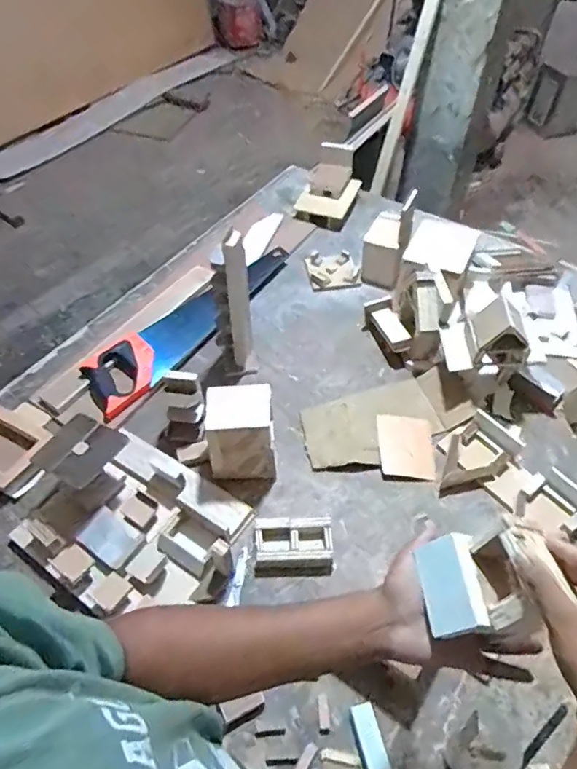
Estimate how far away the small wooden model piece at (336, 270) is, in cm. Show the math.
Edge pixels: (305, 269), (359, 269)
Actual span: about 12.0 cm
Span in pixels = 359 - 305 = 54 px
Focal length: about 540 px
Distance = focal length * actual span / span in pixels = 540 * 12.0 / 54 = 120.0 cm
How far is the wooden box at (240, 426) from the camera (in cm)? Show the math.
Edge pixels: (240, 384), (240, 480)
Actual span: about 14.9 cm
Span in pixels = 480 - 384 = 96 px
Distance = focal length * actual span / span in pixels = 540 * 14.9 / 96 = 83.8 cm
